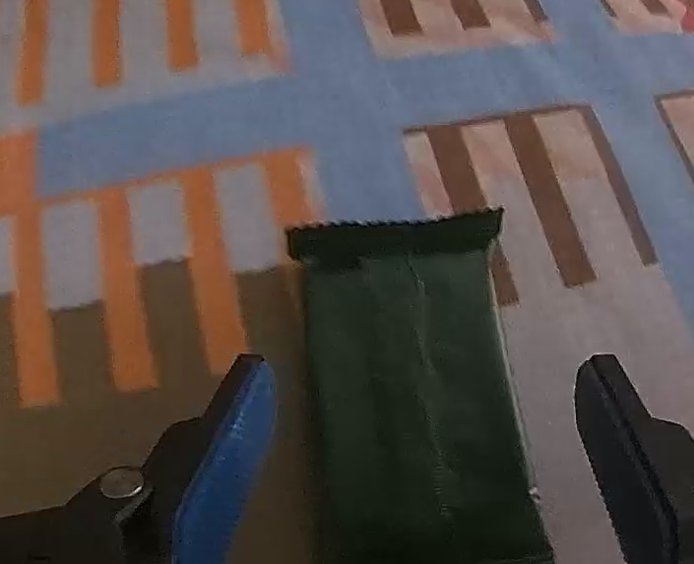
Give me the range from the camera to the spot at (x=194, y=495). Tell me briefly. Depth: 82 mm.
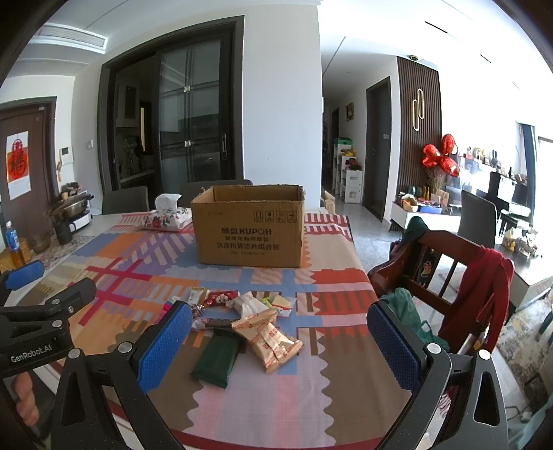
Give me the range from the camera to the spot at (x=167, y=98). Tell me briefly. Depth: 1380 mm.
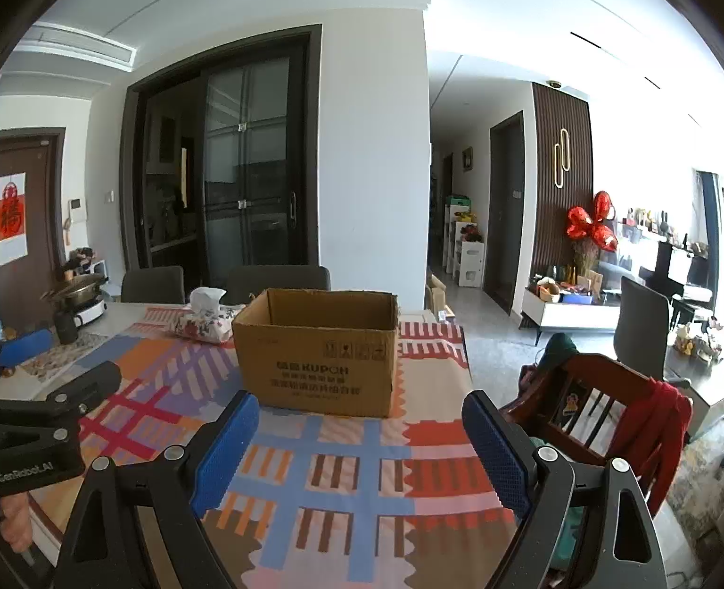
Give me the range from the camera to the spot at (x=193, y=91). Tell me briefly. Depth: 2231 mm.
